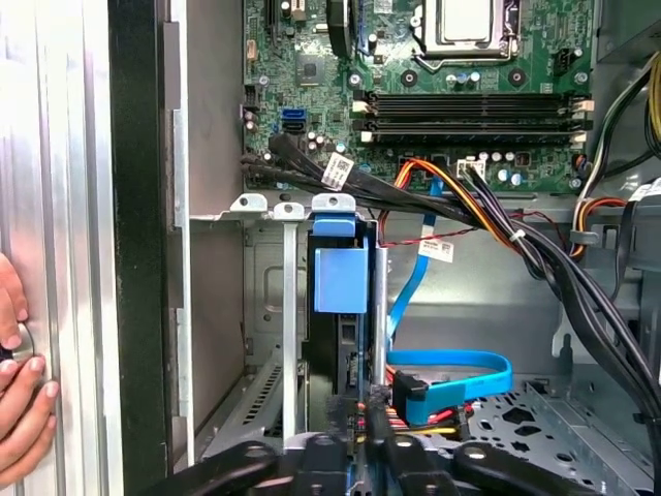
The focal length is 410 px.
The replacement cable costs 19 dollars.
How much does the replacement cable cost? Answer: 19 dollars
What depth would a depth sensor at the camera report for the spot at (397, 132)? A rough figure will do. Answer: 10 inches
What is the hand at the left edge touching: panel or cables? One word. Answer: Panel
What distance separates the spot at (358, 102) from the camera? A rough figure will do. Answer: 11 inches
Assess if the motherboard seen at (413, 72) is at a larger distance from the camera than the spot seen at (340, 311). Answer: Yes
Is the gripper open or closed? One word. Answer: Closed
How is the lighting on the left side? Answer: The left side is brightly lit, with glare on the metal panel.
